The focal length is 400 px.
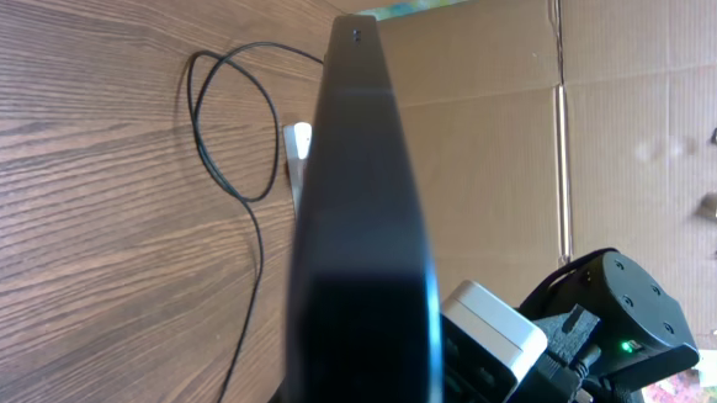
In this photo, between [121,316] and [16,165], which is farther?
[121,316]

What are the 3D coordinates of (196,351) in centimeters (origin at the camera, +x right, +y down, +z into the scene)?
(-18.7, 17.4, 46.3)

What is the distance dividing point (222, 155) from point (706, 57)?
91.1 cm

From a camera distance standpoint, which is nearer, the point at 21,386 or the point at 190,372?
the point at 21,386

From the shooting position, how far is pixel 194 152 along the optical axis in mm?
477

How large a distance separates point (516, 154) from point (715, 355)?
58.9 centimetres

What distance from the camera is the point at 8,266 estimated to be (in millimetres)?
301

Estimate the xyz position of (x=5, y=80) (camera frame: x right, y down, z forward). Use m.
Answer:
(-0.271, -0.093, 0.307)

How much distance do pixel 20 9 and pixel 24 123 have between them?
3.62 inches

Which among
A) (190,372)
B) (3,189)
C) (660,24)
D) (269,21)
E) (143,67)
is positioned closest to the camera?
(3,189)

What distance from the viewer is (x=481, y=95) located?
0.924 meters

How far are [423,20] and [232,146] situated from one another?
63.2cm

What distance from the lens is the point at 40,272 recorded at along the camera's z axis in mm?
321

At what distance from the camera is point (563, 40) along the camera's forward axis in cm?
84.7

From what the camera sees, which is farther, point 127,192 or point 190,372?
point 190,372

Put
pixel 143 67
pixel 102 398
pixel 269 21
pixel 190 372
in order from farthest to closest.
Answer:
pixel 269 21 → pixel 190 372 → pixel 143 67 → pixel 102 398

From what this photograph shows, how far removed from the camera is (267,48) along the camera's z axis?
62.9 centimetres

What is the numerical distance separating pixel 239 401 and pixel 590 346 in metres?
0.456

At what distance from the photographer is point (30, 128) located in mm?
320

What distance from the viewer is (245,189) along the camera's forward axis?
1.836ft

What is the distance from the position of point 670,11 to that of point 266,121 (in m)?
0.808

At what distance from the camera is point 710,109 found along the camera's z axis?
0.771 m

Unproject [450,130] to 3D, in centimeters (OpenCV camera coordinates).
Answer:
(22.0, -17.2, 95.8)
